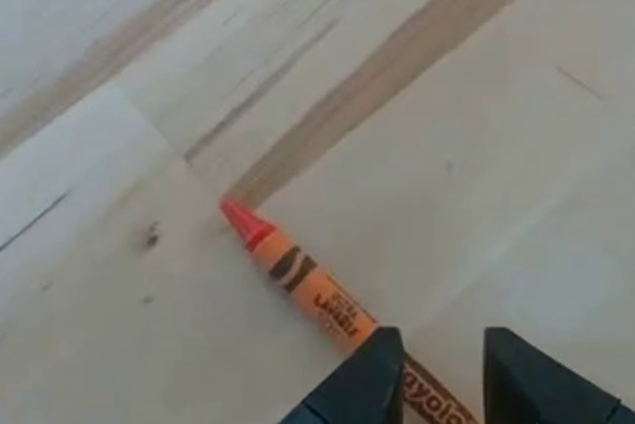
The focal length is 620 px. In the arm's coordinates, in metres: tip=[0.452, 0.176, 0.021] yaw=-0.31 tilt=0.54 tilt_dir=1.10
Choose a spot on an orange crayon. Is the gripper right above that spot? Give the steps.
Orange crayon: at (322, 293)
Spot straight below the gripper: (426, 361)
Gap right in the image ≈ -0.023 m
Gap up in the image ≈ 0.014 m
Image right, in the arm's axes = (cos(yaw), sin(yaw)) = (cos(-0.31), sin(-0.31)) = (0.952, -0.305)
Image up, in the arm's axes = (-sin(yaw), cos(yaw)) = (0.305, 0.952)
Move = gap right * image right + gap up * image up = -0.023 * (0.952, -0.305) + 0.014 * (0.305, 0.952) = (-0.018, 0.020) m
New position = tip + move = (0.452, 0.176) + (-0.018, 0.020) = (0.434, 0.196) m
Distance to move = sqrt((-0.018)^2 + 0.020^2) = 0.027 m
Lined up (within 0.02 m)? 0.027 >= 0.02, so no
